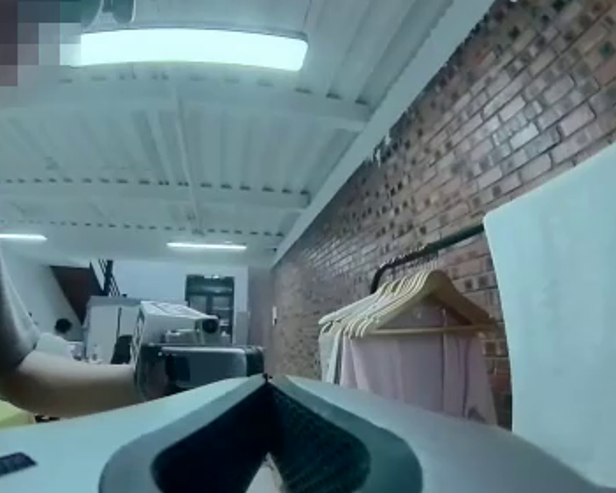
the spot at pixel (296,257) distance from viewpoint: 3.4 metres.
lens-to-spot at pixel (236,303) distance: 4.8 metres.
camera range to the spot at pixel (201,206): 3.1 metres.
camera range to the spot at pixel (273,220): 4.0 metres.
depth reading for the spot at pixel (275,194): 3.2 metres.
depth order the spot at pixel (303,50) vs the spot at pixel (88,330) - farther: The spot at pixel (88,330).
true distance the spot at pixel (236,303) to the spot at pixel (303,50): 4.4 metres.
